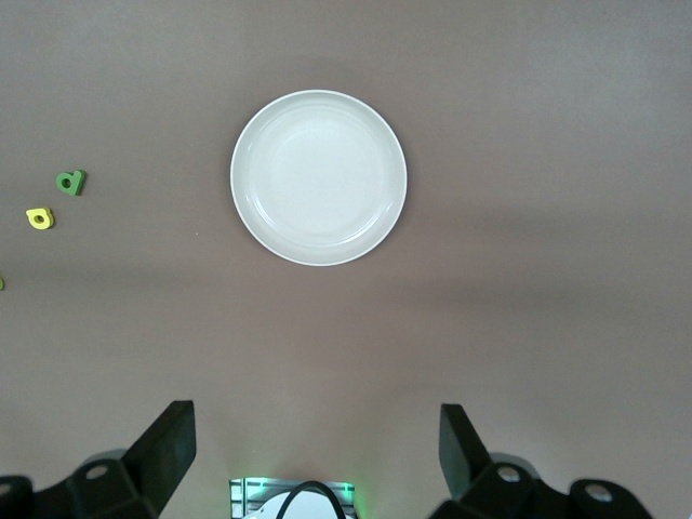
distance from camera to the beige plate at pixel [320, 176] (cm): 48.5
depth to the spot at pixel [127, 198] (cm): 49.7
the spot at pixel [345, 208] depth value (cm): 49.8
true distance the spot at pixel [486, 437] to the beige plate at pixel [320, 176] (cm): 45.4
the spot at pixel [125, 331] z distance from camera (cm): 55.9
distance camera to the spot at pixel [486, 437] (cm): 62.3
the spot at pixel [84, 25] distance from viewpoint (cm): 43.3
